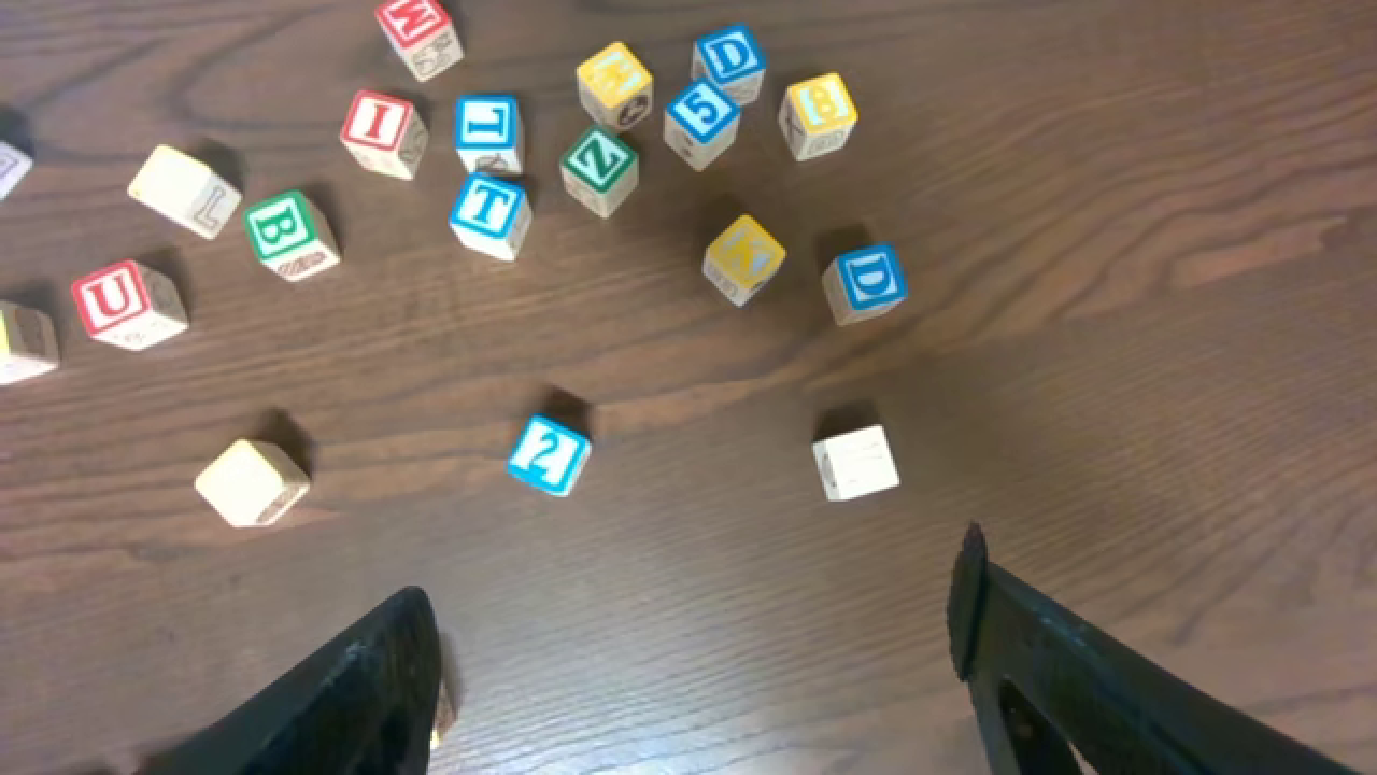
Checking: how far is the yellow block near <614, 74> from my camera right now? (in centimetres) Maybe 37cm.
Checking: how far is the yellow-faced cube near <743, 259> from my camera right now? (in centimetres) Maybe 35cm.
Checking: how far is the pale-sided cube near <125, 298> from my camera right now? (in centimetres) Maybe 33cm.
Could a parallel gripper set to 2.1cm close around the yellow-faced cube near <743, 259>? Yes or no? No
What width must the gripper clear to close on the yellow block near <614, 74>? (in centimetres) It measures about 3cm.
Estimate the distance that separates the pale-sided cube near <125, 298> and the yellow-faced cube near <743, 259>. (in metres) Straight line: 0.30m.
